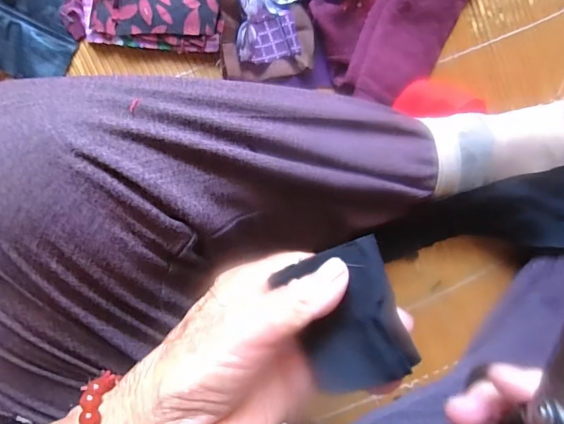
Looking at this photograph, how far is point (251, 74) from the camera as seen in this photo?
0.346 m

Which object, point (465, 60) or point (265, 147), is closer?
point (265, 147)

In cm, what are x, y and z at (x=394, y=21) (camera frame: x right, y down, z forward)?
(9.3, -15.7, 35.1)

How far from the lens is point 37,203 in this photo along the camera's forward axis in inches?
7.82

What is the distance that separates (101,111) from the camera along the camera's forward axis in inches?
8.45

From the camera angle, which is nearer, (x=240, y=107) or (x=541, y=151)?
(x=240, y=107)

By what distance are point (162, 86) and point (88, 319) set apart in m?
0.132

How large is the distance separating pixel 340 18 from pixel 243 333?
10.76 inches

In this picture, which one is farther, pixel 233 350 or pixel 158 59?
pixel 158 59

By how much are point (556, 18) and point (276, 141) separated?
0.302m

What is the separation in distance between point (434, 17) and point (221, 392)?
0.333 meters

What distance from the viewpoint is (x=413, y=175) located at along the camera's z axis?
0.317m

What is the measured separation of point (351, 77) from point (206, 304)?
232 mm

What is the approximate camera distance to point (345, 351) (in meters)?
0.210

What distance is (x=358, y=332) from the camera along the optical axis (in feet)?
0.672

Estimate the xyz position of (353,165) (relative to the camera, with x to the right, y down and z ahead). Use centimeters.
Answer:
(4.8, -3.1, 28.7)

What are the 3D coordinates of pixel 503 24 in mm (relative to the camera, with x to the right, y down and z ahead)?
(197, -166, 375)

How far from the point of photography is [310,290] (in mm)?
195

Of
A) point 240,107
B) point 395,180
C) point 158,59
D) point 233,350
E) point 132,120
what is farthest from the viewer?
point 158,59

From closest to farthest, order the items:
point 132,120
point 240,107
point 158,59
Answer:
point 132,120 < point 240,107 < point 158,59

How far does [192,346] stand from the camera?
0.600 ft

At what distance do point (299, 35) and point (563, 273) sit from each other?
302mm

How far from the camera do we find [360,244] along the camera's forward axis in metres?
0.203
